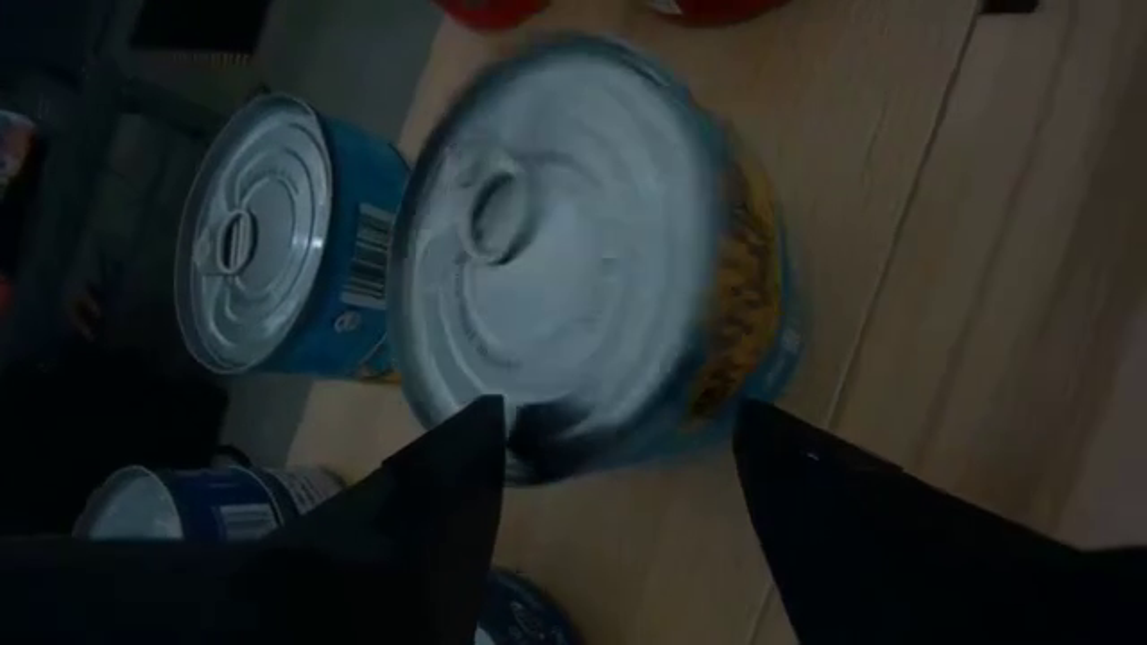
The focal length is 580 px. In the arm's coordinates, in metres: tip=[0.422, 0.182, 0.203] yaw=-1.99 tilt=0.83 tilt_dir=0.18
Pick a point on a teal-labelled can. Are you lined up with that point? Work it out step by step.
Teal-labelled can: at (592, 269)
Where the gripper would land, going straight down: (631, 428)
Offset right in the image ≈ 0.000 m
Offset up in the image ≈ 0.027 m
Image right, in the arm's axes = (cos(yaw), sin(yaw)) = (cos(-1.99), sin(-1.99)) = (-0.407, -0.913)
Image up, in the arm's axes = (-sin(yaw), cos(yaw)) = (0.913, -0.407)
Move = offset right × image right + offset up × image up = 0.000 × (-0.407, -0.913) + 0.027 × (0.913, -0.407) = (0.025, -0.011) m
Target = tip + move = (0.422, 0.182) + (0.025, -0.011) = (0.447, 0.171) m
Length of the move = √(0.025² + (-0.011)²) = 0.027 m
Lined up (within 0.02 m)? 0.027 ≥ 0.02, so no
